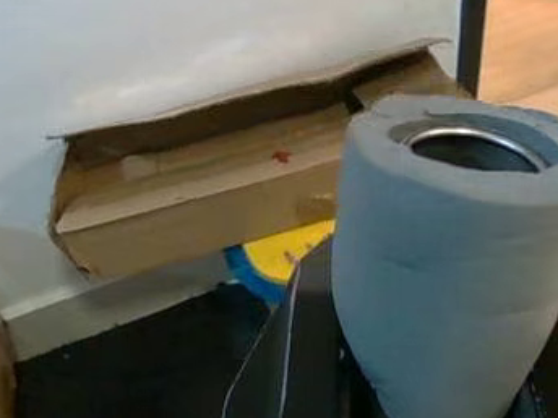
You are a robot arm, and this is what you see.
Along the viewing direction, how far away is the point at [523, 269]?
A. 6.0 cm
B. 10.7 cm
Answer:
A
What's the distance from my viewpoint to the point at [463, 415]?
A. 32.2 cm
B. 68.8 cm
C. 15.0 cm
D. 7.0 cm
Answer:
D
Kindly provide the distance between the point at [425, 21] and the point at [463, 415].
A. 52.6 cm
B. 35.9 cm
C. 77.0 cm
Answer:
C
distance from camera to the point at [334, 324]?
A. 10.1 cm
B. 7.0 cm
Answer:
B
Depth-wise, which is further back, the point at [425, 21] or the point at [211, 198]?
A. the point at [211, 198]
B. the point at [425, 21]
Answer:
B
